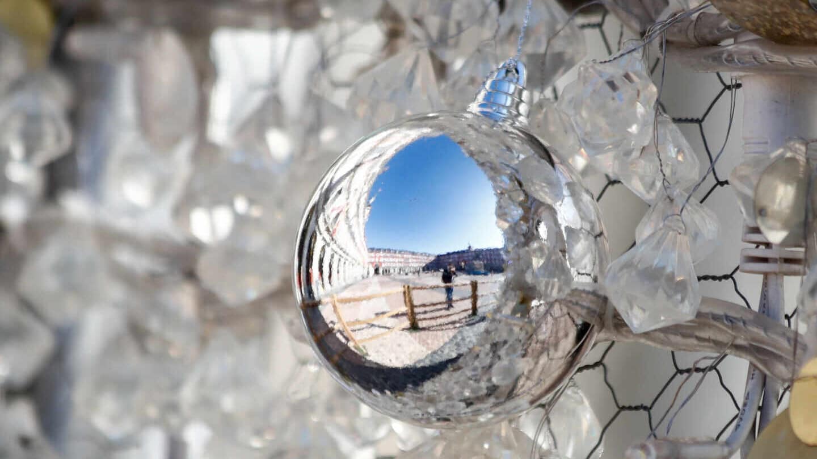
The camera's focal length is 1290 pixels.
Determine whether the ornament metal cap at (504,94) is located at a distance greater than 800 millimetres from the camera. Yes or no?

No

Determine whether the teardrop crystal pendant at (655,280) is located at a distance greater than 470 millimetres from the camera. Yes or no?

No

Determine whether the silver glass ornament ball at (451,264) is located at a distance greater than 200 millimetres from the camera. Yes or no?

Yes

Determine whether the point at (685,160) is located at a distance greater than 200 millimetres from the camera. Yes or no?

Yes

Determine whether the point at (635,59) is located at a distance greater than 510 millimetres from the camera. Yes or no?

No

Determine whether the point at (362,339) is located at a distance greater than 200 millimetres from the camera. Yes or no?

Yes

